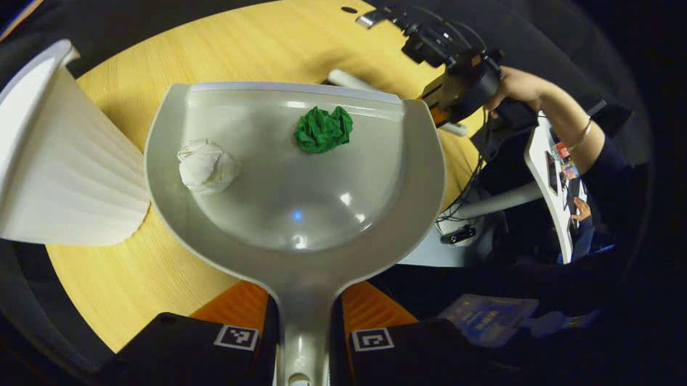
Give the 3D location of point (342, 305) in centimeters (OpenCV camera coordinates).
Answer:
(0.2, 6.1, 10.0)

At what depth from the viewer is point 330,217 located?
0.161m

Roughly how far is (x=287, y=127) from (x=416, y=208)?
0.113 m

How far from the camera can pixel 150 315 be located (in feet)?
0.598

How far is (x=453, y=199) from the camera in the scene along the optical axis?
1.212ft

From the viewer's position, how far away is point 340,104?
170 mm

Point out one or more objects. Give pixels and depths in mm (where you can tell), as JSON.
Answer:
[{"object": "bin", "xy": [55, 157]}, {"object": "desk", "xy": [244, 49], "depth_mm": 327}, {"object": "dustpan", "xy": [302, 201], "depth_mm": 159}]

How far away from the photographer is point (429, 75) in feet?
1.480

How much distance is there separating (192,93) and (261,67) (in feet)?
0.792

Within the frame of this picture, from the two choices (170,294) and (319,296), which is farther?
(170,294)

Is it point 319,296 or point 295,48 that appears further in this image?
point 295,48

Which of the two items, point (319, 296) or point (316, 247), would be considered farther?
point (316, 247)

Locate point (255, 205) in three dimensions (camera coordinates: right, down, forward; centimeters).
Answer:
(-5.9, 1.0, 14.9)

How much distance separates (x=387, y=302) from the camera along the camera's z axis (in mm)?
103

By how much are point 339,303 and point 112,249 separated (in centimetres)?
31.3

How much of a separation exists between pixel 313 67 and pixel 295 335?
0.427 m

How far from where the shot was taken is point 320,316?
10.0 centimetres

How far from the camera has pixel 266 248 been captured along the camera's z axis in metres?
0.144
